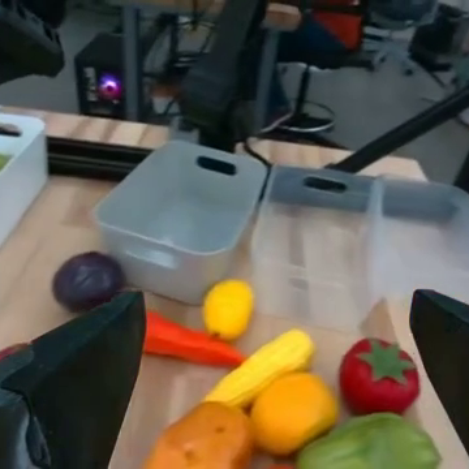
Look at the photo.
* **real distance the red pepper @ 173,340 to the red tomato @ 379,373:** 0.177 m.
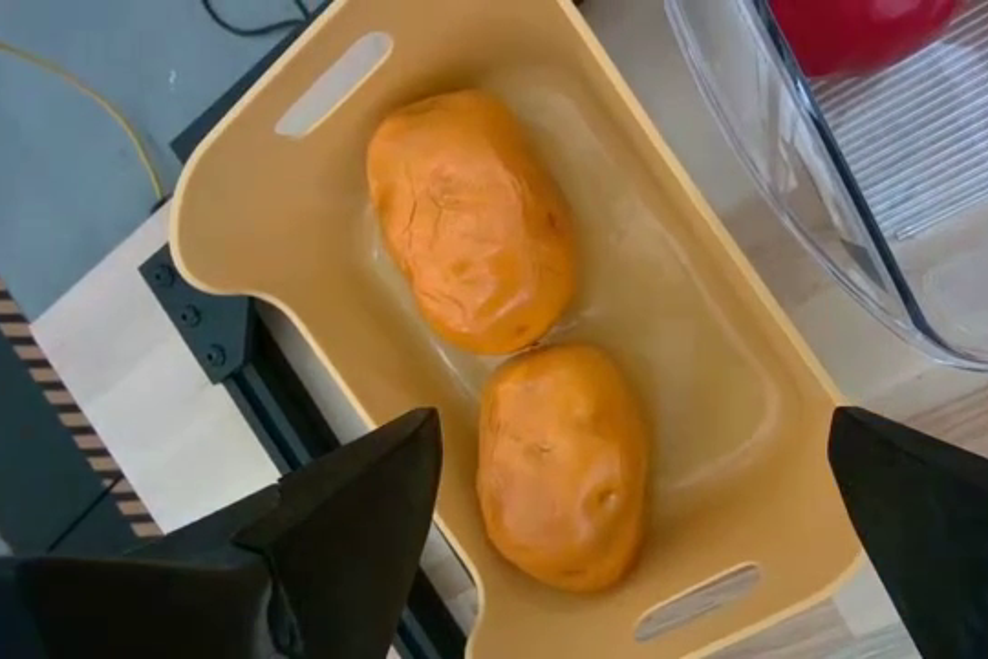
* **real distance the orange-yellow bin @ 273,235 to the orange-yellow round fruit @ 469,202:** 0.078 m.
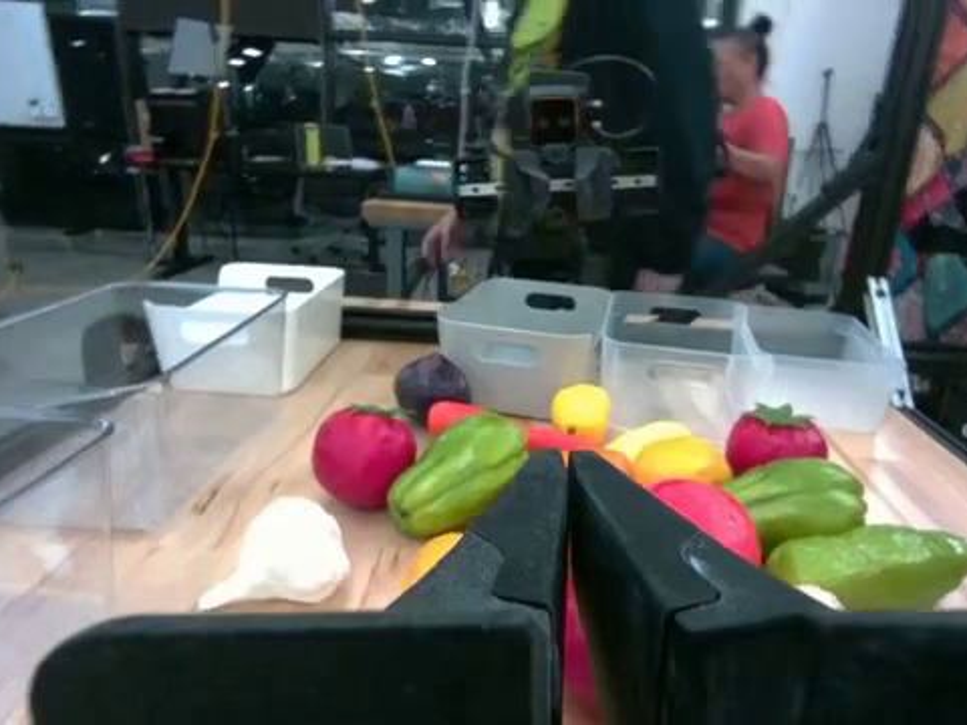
* **real distance the orange fruit @ 683,456 to the red fruit @ 365,444:** 0.204 m.
